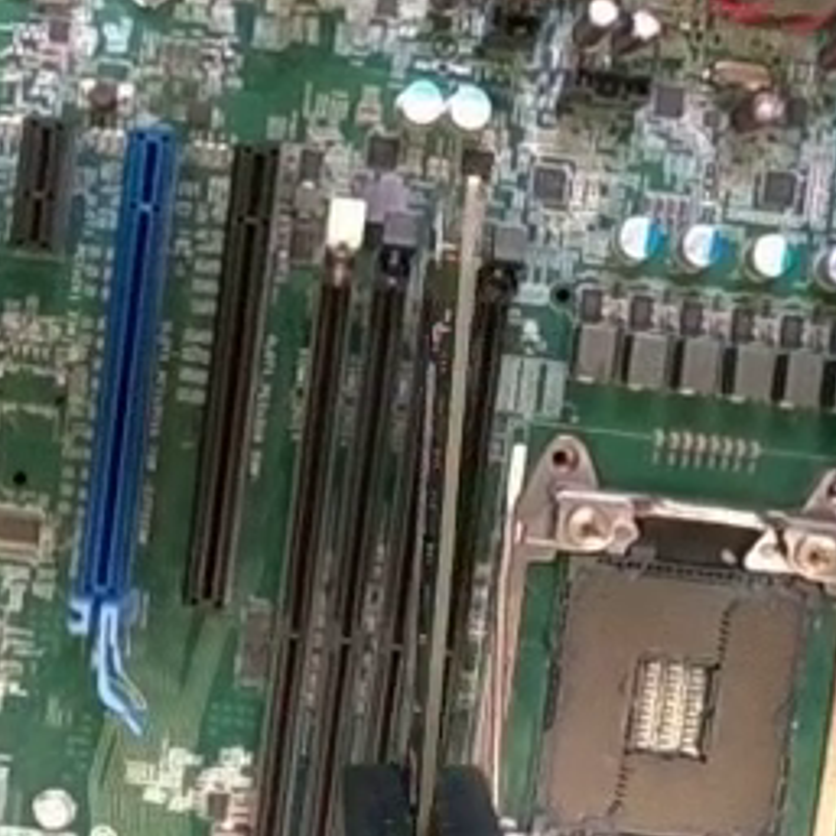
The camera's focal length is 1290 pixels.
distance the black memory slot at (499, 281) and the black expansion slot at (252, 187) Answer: roughly 5.0 centimeters
